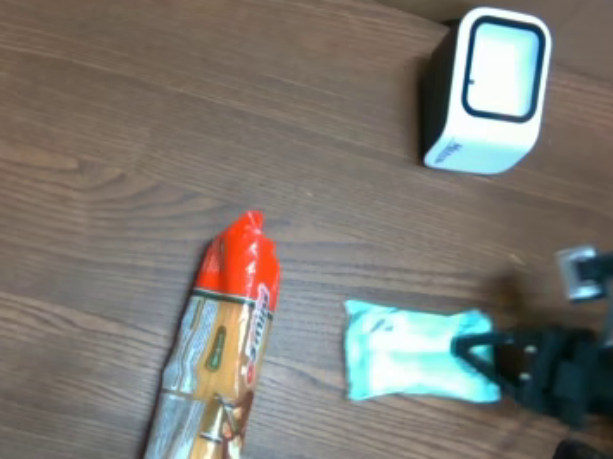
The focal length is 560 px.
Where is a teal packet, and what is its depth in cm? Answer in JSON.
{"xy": [401, 361], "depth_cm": 46.7}
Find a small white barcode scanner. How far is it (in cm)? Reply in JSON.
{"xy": [486, 75], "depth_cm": 47.5}
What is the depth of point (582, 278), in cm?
41.0
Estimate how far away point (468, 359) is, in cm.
46.2
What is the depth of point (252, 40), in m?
0.525
